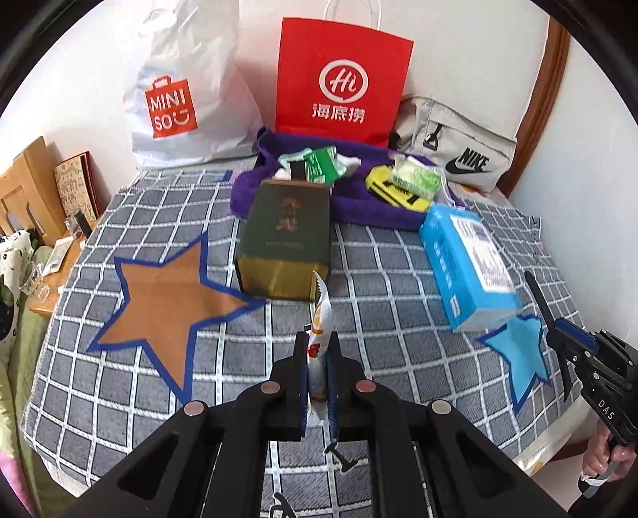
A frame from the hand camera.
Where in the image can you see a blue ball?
No blue ball visible
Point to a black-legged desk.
No black-legged desk in this image
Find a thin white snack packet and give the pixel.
320,319
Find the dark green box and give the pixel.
287,243
